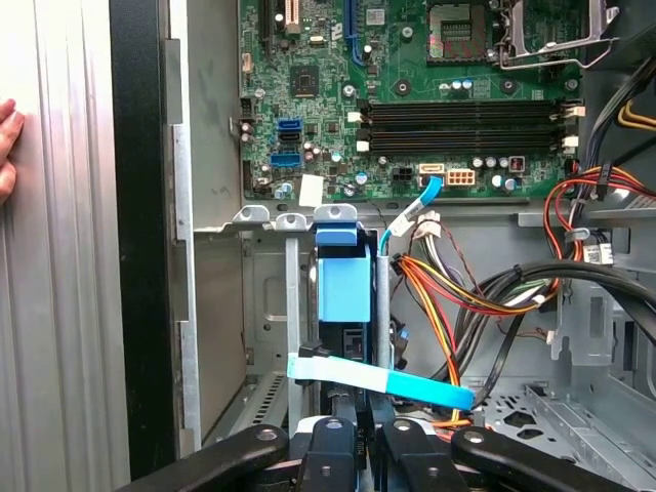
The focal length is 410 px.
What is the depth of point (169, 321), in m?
0.157
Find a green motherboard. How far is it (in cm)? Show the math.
Position in the image: (324, 62)
Endpoints: (241, 100), (574, 100)
Size in pixels = 574 - 241 = 333 px
Physical size ~ 23.8 cm
Distance = focal length * physical size / size in pixels = 410 * 23.8 / 333 = 29.3 cm
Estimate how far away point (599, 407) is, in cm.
27.2
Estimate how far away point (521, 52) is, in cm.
28.4
